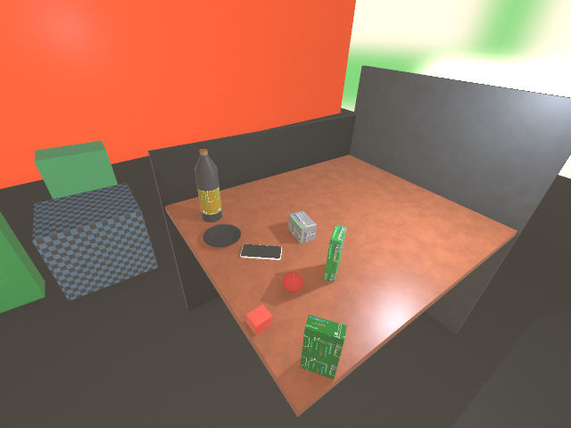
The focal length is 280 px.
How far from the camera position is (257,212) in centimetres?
129.2

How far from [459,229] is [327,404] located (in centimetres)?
101.6

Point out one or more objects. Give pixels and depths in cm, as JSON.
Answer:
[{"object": "block", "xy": [260, 319], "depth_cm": 77.7}, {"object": "bottle", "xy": [208, 188], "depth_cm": 112.5}, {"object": "plate", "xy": [221, 235], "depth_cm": 113.6}, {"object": "box", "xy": [335, 252], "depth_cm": 88.6}]

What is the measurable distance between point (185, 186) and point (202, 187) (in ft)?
0.82

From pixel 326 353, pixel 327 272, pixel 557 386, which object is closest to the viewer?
pixel 326 353

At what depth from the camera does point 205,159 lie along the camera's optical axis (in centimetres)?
108.3

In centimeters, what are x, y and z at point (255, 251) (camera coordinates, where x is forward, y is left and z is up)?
(106.1, 11.3, -14.0)

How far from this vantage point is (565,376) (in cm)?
148.4

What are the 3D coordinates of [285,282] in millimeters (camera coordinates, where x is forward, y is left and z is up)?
(889, 1, -217)

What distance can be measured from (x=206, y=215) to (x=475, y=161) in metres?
1.25

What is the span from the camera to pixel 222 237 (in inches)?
44.36

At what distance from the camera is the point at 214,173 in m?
1.11

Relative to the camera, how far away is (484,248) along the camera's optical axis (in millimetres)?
1135

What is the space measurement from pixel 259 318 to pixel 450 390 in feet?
4.09

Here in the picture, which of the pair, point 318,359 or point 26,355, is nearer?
point 318,359

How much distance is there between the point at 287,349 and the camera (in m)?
0.75

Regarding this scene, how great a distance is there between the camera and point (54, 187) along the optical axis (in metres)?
2.21

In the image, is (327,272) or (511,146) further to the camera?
(511,146)
